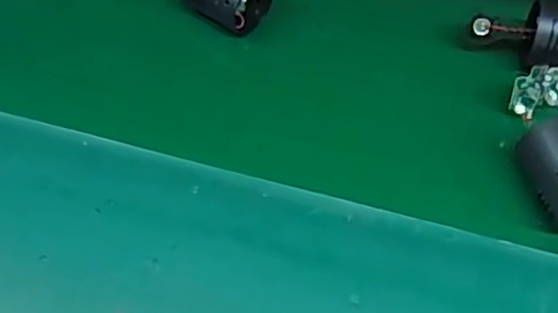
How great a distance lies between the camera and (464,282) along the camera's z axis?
0.428 metres

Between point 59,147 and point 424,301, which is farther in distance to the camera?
point 59,147

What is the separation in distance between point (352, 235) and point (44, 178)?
0.237 meters

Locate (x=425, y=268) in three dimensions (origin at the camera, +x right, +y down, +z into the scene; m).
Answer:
(0.097, 0.074, 0.435)

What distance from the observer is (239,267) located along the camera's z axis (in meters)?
0.441

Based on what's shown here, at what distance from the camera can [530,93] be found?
501mm

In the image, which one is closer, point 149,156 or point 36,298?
point 36,298

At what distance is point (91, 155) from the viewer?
493 millimetres

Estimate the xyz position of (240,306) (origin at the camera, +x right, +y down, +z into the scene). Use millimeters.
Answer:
(-26, 99, 425)

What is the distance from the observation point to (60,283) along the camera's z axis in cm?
43.5

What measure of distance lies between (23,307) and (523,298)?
1.077 ft

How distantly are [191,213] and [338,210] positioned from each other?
4.17 inches

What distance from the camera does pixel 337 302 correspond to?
1.402ft

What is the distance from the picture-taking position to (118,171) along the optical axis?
19.16 inches

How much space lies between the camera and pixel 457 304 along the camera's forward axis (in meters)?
0.421

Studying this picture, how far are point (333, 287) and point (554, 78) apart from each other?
0.234m

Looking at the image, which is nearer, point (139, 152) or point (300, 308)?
point (300, 308)

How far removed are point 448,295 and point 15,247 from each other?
0.982 feet

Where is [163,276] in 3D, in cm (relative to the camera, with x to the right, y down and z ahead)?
(-7.9, 8.2, 43.7)

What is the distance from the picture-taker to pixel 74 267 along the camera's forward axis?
44.2 centimetres

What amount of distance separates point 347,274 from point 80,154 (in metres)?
0.224
